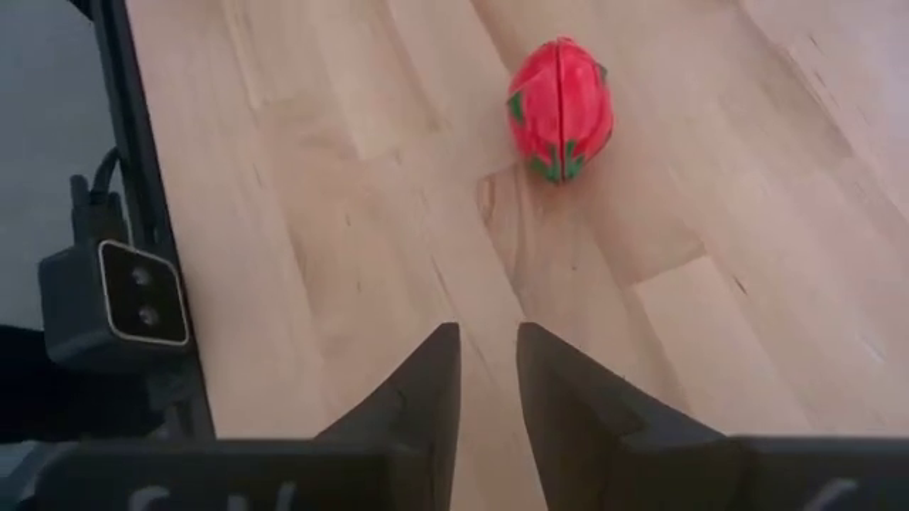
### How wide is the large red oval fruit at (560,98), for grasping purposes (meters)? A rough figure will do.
0.05 m.

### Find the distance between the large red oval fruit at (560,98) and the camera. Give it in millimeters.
195 mm.

